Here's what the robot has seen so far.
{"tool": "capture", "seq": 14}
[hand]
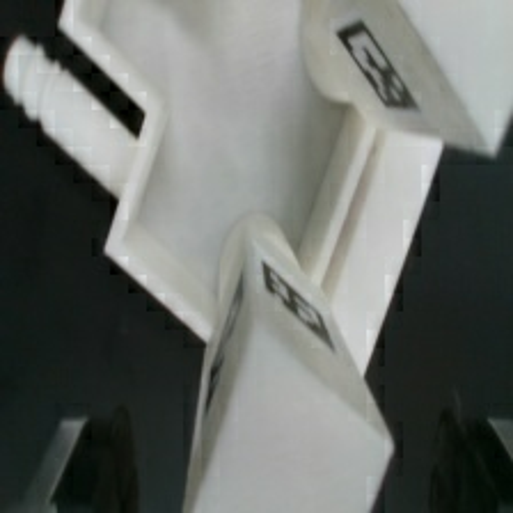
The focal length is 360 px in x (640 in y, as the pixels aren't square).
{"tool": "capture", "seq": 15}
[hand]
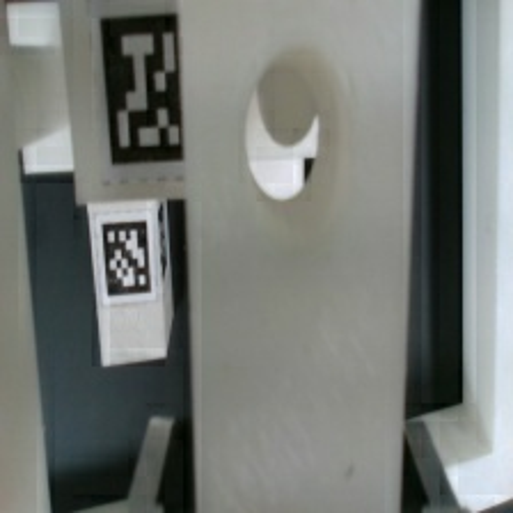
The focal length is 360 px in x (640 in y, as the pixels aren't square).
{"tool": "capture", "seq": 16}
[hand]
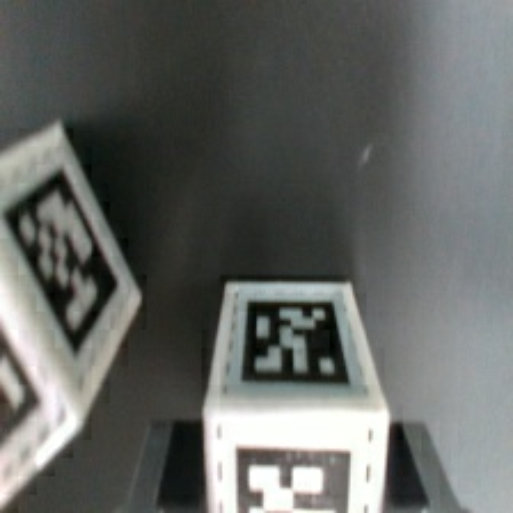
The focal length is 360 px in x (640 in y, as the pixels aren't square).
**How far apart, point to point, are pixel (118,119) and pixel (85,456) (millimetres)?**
58 millimeters

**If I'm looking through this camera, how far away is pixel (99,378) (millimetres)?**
75 millimeters

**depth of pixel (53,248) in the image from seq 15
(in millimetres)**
198 millimeters

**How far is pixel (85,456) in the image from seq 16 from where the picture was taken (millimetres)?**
106 millimeters

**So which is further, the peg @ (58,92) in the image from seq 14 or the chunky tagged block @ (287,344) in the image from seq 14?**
the peg

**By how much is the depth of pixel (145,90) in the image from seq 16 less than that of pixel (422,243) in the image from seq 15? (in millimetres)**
120 millimeters

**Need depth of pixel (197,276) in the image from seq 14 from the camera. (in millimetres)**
160 millimeters

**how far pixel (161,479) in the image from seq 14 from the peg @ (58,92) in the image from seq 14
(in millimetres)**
103 millimeters

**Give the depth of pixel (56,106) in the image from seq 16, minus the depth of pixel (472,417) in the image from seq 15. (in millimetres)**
-127 millimeters

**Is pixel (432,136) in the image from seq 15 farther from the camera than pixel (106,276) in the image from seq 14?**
yes

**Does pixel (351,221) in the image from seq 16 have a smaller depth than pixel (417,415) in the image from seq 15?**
yes

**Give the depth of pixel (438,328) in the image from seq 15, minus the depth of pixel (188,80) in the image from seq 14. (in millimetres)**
64 millimeters

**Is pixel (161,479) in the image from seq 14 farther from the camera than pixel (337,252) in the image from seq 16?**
yes

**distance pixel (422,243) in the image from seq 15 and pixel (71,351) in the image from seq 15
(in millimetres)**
202 millimeters

